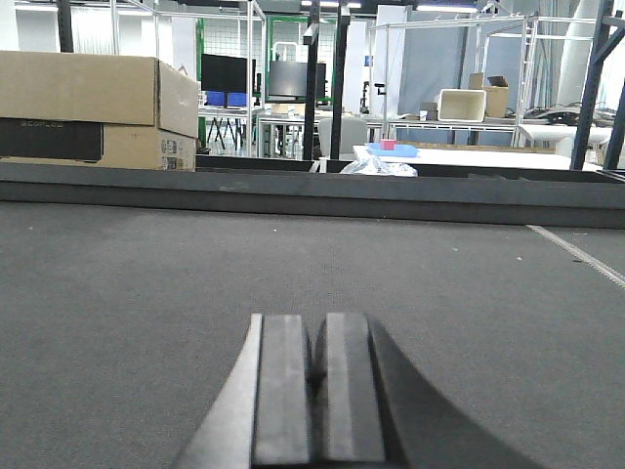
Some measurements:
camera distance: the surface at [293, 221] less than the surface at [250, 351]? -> No.
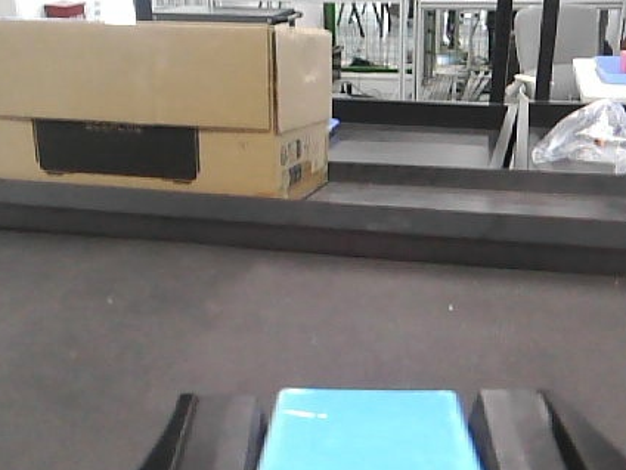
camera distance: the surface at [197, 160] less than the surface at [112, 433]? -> No.
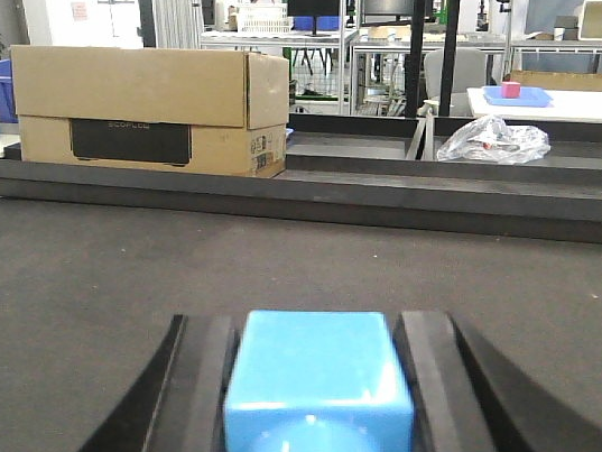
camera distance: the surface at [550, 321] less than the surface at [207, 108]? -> Yes.
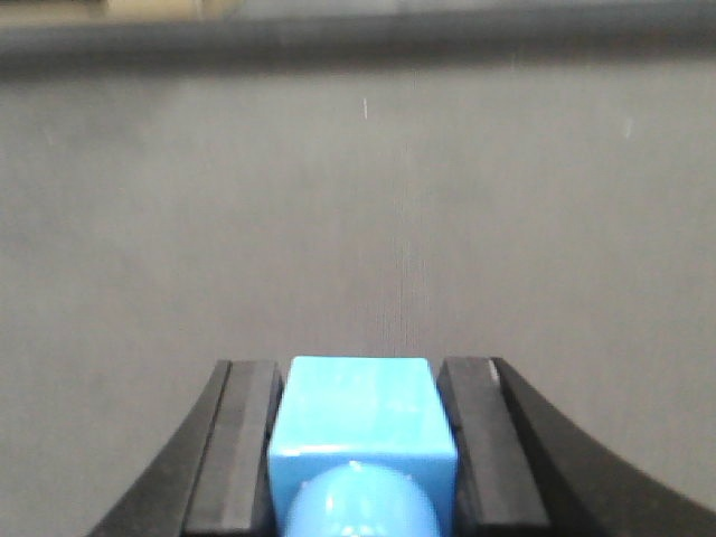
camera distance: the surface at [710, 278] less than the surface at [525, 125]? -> Yes.
